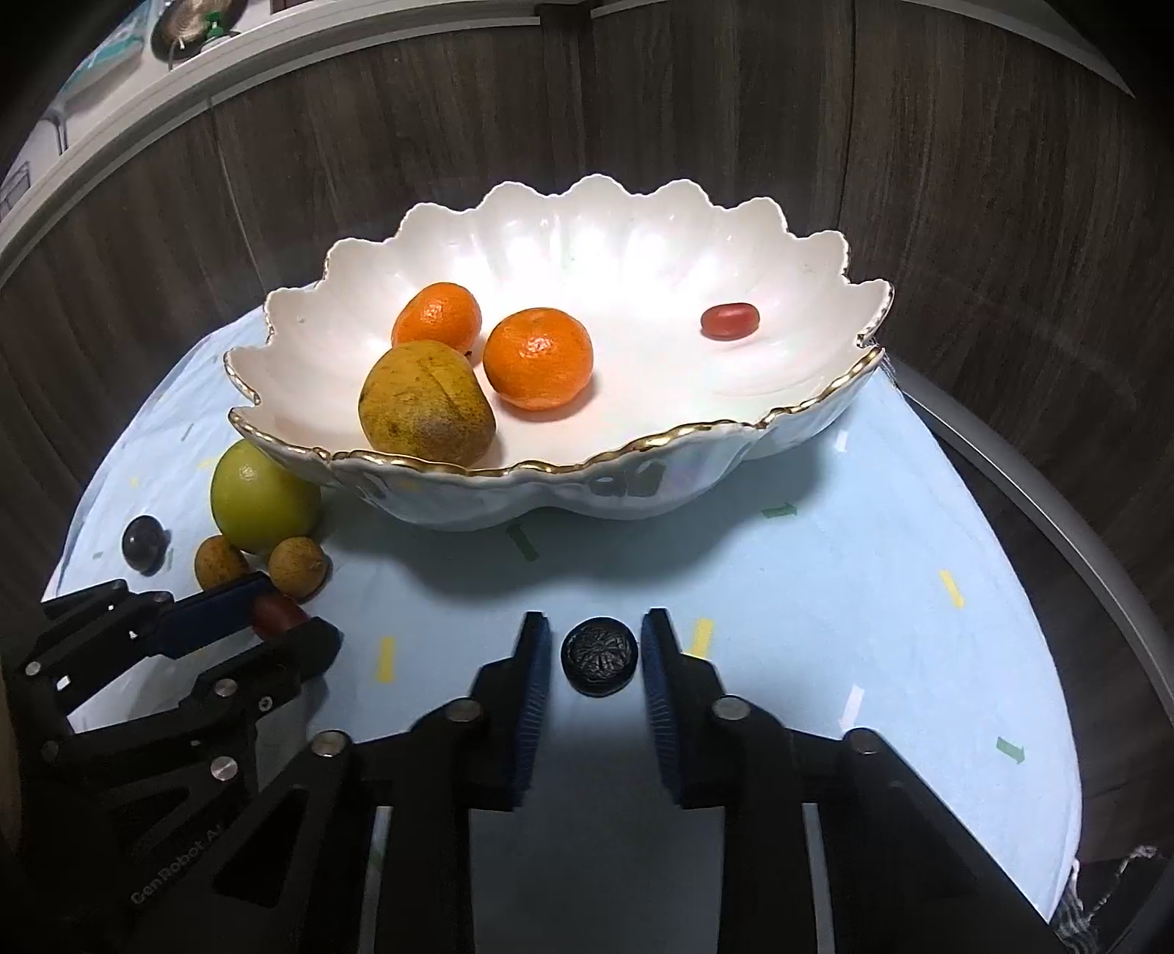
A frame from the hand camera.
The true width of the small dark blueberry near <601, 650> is 2.1 cm.
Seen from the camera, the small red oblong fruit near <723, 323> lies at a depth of 20.8 cm.
